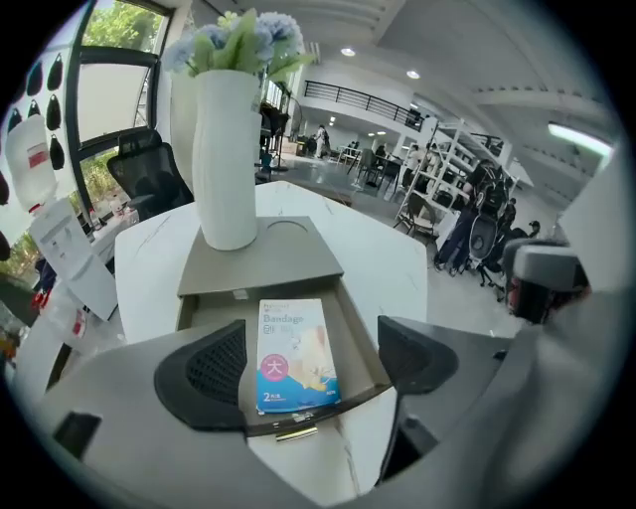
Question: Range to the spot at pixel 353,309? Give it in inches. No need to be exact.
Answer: 8 inches.

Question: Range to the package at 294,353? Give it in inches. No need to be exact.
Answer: 6 inches.

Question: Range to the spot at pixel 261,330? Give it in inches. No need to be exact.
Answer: 7 inches.

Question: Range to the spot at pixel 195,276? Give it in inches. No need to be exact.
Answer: 7 inches.

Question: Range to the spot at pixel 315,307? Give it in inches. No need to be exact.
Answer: 8 inches.

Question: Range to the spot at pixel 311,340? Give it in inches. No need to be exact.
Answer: 7 inches.

